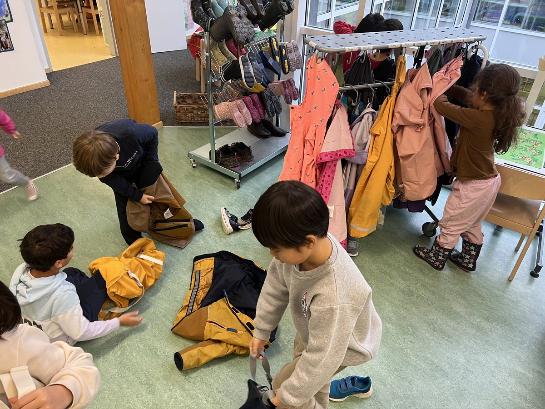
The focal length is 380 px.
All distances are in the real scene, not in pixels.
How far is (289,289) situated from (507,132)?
1526 millimetres

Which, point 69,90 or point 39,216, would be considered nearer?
point 39,216

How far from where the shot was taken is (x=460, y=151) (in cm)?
222

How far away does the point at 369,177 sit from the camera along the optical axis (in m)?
2.31

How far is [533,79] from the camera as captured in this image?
2711 millimetres

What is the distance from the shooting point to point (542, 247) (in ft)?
8.49

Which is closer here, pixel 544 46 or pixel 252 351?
pixel 252 351

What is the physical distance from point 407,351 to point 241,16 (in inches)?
93.3

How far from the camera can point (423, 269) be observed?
8.40ft

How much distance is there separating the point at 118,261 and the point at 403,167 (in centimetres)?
176

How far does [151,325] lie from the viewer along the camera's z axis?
2104 millimetres

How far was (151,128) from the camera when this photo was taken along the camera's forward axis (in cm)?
228

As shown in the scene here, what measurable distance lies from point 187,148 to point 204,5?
4.74ft

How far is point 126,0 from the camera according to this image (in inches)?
129

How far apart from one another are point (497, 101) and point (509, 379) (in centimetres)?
140

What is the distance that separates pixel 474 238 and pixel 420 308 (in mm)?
594

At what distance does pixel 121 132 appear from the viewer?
2.10 metres

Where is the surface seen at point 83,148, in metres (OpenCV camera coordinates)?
(-0.93, -0.27, 1.88)

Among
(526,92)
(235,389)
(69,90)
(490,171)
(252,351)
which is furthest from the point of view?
(69,90)

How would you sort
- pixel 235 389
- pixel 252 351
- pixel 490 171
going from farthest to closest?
pixel 490 171
pixel 235 389
pixel 252 351

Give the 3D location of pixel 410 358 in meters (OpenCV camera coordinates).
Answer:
(0.72, 0.81, 2.01)

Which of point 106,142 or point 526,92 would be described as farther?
point 526,92

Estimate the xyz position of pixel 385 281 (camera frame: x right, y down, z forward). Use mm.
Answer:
(729, 493, 2461)
